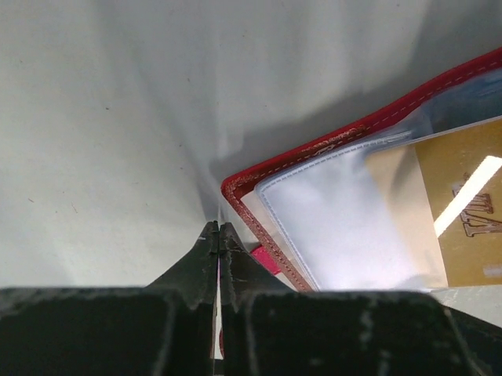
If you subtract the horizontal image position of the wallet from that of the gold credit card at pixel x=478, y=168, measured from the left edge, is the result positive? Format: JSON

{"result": "yes"}

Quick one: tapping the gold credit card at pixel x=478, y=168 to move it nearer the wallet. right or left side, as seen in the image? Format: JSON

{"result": "right"}

